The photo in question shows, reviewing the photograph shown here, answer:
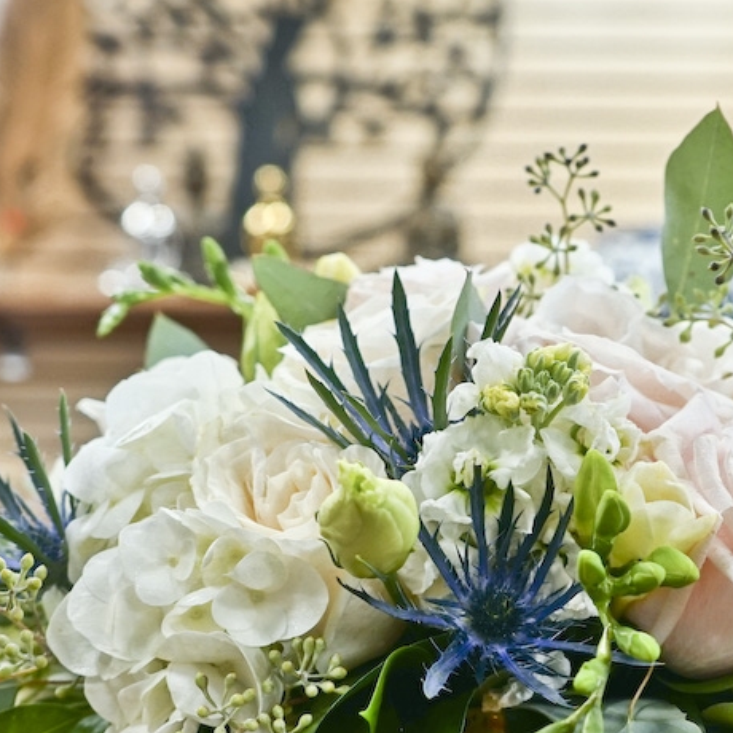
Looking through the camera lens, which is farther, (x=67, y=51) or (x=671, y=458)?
(x=67, y=51)

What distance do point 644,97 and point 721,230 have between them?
279 cm

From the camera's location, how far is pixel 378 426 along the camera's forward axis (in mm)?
685

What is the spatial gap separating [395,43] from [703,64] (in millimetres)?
610

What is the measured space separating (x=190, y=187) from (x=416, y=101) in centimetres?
48

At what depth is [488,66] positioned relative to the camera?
3455 mm

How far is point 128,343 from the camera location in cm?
337

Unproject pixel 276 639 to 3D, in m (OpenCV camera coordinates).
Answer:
(-0.03, 0.10, 0.65)

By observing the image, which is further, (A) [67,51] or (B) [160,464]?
(A) [67,51]

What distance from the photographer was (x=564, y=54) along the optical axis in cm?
346

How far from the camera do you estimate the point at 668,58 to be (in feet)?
11.3

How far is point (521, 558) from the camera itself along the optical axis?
64 centimetres

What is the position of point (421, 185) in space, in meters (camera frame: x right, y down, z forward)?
(0.11, -0.35, 3.39)

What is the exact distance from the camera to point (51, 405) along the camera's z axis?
10.9 feet

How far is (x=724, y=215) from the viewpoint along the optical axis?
0.76 m

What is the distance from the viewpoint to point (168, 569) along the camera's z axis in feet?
2.21

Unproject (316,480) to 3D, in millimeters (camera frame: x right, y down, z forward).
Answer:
(-19, 44, 668)

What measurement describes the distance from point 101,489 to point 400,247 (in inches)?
104

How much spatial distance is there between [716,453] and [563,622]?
0.29 ft

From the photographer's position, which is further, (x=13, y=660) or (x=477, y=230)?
(x=477, y=230)

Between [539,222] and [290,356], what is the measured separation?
2593 mm
